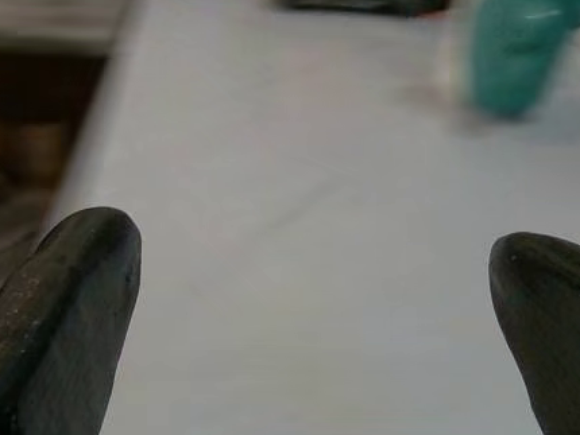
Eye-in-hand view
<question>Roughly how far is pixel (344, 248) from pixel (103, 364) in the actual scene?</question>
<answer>about 0.16 metres</answer>
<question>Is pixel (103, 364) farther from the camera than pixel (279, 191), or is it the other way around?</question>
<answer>pixel (279, 191)</answer>
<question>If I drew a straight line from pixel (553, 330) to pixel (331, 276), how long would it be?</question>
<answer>about 0.14 metres</answer>
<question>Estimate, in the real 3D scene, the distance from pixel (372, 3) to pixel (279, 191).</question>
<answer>about 0.56 metres</answer>
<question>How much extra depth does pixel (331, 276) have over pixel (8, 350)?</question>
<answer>about 0.16 metres</answer>
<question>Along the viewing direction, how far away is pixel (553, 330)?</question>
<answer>about 0.08 metres</answer>
